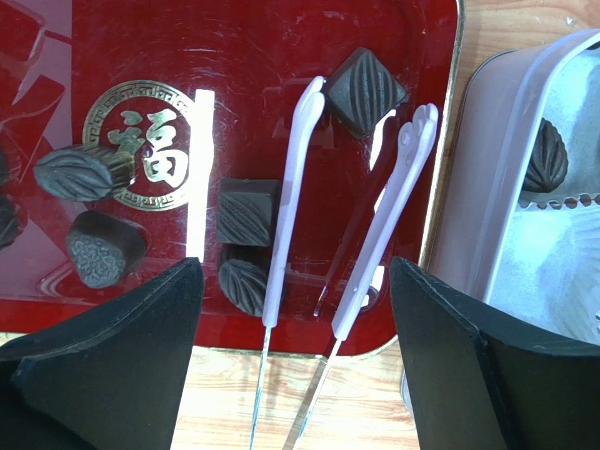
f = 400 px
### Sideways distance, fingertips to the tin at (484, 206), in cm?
right 6.5 cm

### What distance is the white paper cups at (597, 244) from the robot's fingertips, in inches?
4.7 in

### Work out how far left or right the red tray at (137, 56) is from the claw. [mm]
left 64 mm

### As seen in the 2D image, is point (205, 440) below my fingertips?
yes

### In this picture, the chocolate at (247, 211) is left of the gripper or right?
left

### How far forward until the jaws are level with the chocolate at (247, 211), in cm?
2.6 cm

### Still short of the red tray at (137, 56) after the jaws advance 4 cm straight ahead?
yes

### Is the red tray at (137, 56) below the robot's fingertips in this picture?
no

